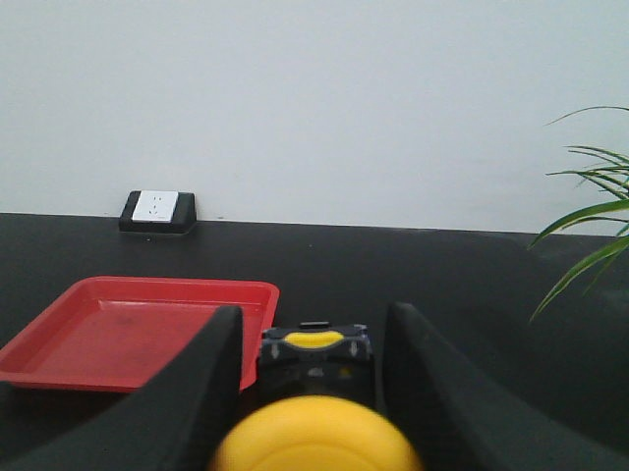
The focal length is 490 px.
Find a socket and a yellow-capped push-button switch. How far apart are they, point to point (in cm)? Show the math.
Socket: at (151, 211), depth ≈ 108.4 cm
Yellow-capped push-button switch: at (300, 339), depth ≈ 11.2 cm
Offset across the image ≈ 36.2 cm
Depth offset = 108.4 - 11.2 = 97.2 cm
Distance = √(offset across the image² + depth offset²) = √(36.2² + 97.2²) = 103.7 cm
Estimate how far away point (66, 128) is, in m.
1.100
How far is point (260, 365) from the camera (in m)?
0.110
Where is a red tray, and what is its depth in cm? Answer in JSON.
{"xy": [110, 333], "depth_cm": 70.2}
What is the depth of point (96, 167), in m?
1.130
